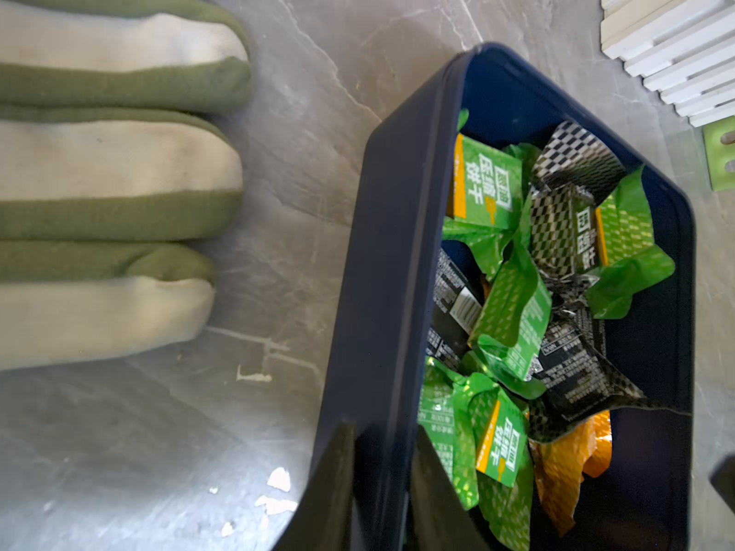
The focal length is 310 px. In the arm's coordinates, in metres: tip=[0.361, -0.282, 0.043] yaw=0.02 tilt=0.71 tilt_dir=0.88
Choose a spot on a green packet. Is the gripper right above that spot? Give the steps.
Green packet: at (636, 262)
Spot straight below the gripper: (373, 441)
Error right in the image ≈ 0.147 m
Error up in the image ≈ 0.055 m
Image right, in the arm's axes = (cos(yaw), sin(yaw)) = (cos(0.02), sin(0.02)) = (1.000, 0.020)
Image up, in the arm's axes = (-sin(yaw), cos(yaw)) = (-0.020, 1.000)
Move = error right * image right + error up * image up = 0.147 * (1.000, 0.020) + 0.055 * (-0.020, 1.000) = (0.146, 0.058) m
Goal = tip + move = (0.361, -0.282) + (0.146, 0.058) = (0.507, -0.224) m
Distance to move = sqrt(0.146^2 + 0.058^2) = 0.157 m
Lined up (within 0.02 m)? 0.157 >= 0.02, so no
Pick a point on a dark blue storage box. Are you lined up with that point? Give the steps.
Dark blue storage box: at (630, 513)
Spot straight below the gripper: (373, 441)
Error right in the image ≈ 0.163 m
Error up in the image ≈ -0.075 m
Image right, in the arm's axes = (cos(yaw), sin(yaw)) = (cos(0.02), sin(0.02)) = (1.000, 0.020)
Image up, in the arm's axes = (-sin(yaw), cos(yaw)) = (-0.020, 1.000)
Move = error right * image right + error up * image up = 0.163 * (1.000, 0.020) + (-0.075) * (-0.020, 1.000) = (0.165, -0.072) m
Goal = tip + move = (0.361, -0.282) + (0.165, -0.072) = (0.526, -0.354) m
Distance to move = sqrt(0.165^2 + (-0.072)^2) = 0.180 m
Lined up (within 0.02 m)? 0.180 >= 0.02, so no
